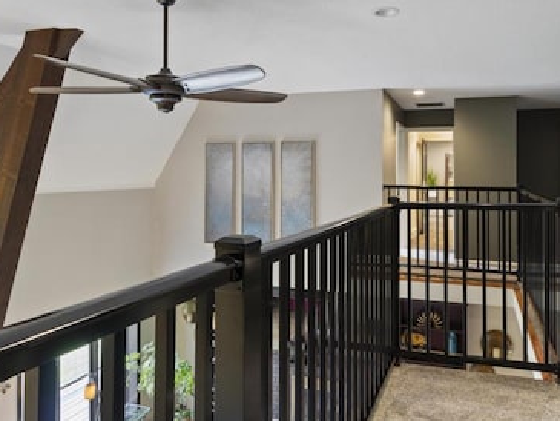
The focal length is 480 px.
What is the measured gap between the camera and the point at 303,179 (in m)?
6.31

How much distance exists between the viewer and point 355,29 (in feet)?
11.5

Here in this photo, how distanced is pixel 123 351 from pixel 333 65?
14.2 feet

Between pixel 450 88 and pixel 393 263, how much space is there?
3.72 m

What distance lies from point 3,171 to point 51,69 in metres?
0.85

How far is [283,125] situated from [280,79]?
113 centimetres

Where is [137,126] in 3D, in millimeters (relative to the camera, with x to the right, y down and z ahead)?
(-1750, -1048, 6059)

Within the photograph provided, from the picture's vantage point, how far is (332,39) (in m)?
3.76

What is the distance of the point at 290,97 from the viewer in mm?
6434

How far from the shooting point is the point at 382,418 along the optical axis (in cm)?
226

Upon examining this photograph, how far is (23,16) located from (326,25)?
6.77ft

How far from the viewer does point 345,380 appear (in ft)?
6.30

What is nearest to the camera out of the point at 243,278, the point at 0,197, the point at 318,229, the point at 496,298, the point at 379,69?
the point at 243,278

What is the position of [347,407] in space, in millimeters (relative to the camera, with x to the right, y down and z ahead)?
(280, 797, 1949)

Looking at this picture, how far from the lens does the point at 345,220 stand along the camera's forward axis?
6.13ft

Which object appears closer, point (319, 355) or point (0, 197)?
point (319, 355)

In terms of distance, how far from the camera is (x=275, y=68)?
483cm

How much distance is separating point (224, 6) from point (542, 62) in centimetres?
312

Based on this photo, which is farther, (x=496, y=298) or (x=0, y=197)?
(x=496, y=298)

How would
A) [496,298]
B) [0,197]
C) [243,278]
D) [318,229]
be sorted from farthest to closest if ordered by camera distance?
[496,298]
[0,197]
[318,229]
[243,278]

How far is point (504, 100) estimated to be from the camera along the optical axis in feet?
20.5

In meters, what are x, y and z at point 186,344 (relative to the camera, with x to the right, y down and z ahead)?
(-1.27, 1.85, 6.84)

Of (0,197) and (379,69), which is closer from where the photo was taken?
(0,197)
